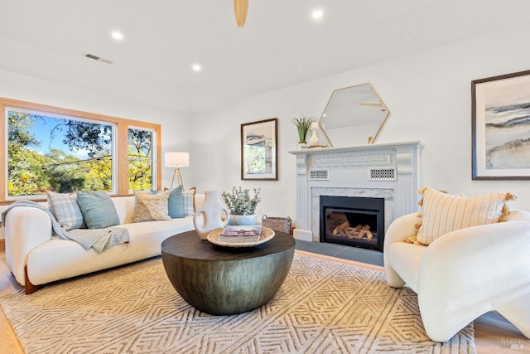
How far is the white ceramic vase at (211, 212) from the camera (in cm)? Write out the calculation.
Edges: (205, 191), (205, 239)
Actual size: about 37.1 cm
Apparent size = 239 - 191 = 48 px
Focal length: about 270 px
Depth = focal length * actual size / apparent size = 270 * 37.1 / 48 = 208.7 cm
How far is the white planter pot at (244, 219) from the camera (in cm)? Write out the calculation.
Edges: (228, 219), (257, 219)
Actual size: about 23.1 cm
Apparent size = 257 - 228 = 29 px
Depth = focal length * actual size / apparent size = 270 * 23.1 / 29 = 215.1 cm
